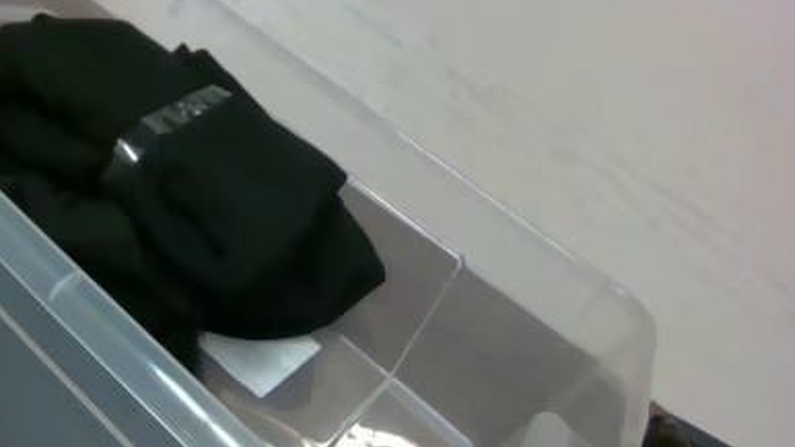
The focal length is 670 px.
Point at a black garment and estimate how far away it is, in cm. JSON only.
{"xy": [217, 237], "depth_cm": 30.7}
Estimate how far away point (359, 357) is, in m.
0.428
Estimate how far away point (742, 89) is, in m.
0.538
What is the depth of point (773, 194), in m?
0.548
